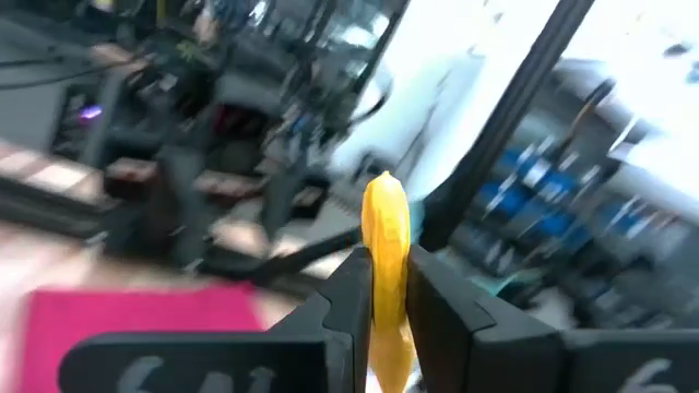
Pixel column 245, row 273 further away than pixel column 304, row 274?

no

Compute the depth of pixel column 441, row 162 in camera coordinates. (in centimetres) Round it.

484 centimeters

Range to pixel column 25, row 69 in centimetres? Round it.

304 centimeters

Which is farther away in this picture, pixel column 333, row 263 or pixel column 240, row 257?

pixel column 333, row 263

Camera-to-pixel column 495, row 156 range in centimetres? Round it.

50 centimeters

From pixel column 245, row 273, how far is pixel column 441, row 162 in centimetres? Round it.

461 centimeters

